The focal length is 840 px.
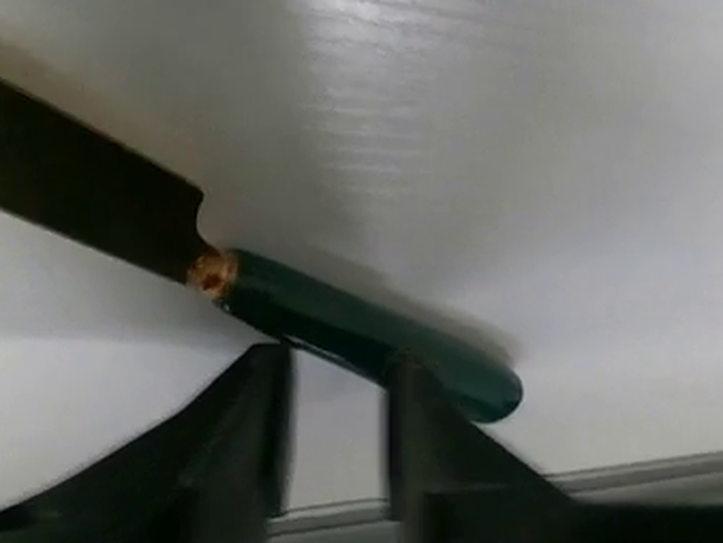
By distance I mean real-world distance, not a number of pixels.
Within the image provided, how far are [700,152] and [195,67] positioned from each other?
0.091 m

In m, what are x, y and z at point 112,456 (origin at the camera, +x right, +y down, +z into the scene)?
(-0.028, 0.021, 0.095)

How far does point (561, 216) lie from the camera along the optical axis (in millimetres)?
150

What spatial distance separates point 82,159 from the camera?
0.359 ft

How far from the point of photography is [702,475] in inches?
10.69

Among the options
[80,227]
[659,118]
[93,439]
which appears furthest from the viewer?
[93,439]

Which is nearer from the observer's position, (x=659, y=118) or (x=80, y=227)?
(x=80, y=227)

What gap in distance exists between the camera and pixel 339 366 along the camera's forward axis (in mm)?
153

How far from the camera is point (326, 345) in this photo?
0.480 feet

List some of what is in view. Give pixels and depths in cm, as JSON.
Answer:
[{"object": "dark green handle", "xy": [362, 330], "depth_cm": 14.8}]

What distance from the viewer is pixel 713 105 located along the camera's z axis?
140mm

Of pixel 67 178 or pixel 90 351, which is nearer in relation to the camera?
pixel 67 178

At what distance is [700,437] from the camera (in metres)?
0.247

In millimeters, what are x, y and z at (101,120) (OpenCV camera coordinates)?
(-33, -19, 107)

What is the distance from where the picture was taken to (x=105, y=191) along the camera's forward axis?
0.374 ft

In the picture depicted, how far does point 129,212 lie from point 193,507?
0.159 ft

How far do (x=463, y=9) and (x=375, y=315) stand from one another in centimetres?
5.9

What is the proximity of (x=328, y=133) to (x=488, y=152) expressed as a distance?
0.028m
